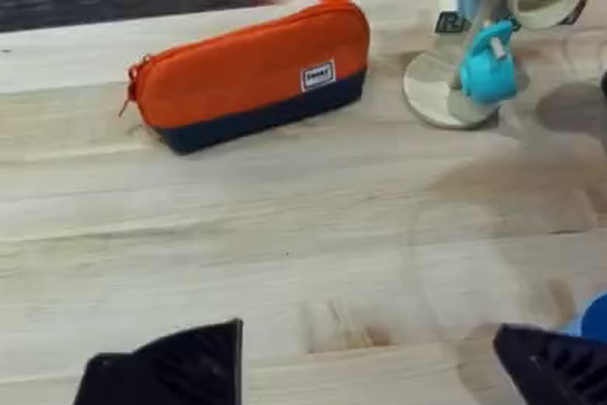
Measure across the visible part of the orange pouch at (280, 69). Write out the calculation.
Physical size ≈ 22.8 cm
Opposite edges: (142, 113), (368, 42)
Apparent size = √((368 - 142)² + (113 - 42)²) = 237 px
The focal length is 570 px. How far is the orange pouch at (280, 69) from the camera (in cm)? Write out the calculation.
Depth = focal length · physical size / apparent size = 570 · 22.8 / 237 = 54.8 cm
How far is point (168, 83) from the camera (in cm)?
51.8
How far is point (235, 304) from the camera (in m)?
0.513
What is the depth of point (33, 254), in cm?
54.4
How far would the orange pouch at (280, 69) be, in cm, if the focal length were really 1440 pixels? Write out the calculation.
Depth = focal length · physical size / apparent size = 1440 · 22.8 / 237 = 138.5 cm
